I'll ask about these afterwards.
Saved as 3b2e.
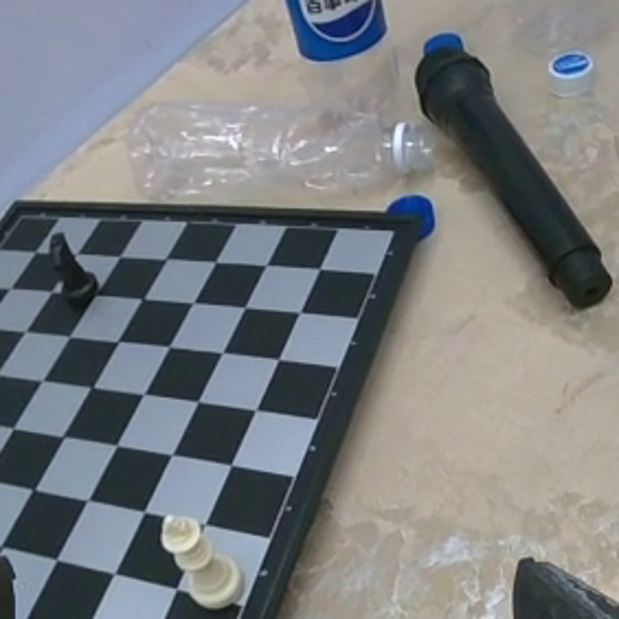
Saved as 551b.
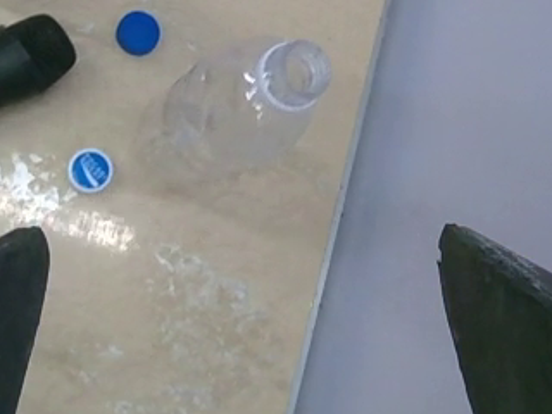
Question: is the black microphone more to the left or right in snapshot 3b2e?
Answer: Right.

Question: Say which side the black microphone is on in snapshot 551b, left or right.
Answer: Left.

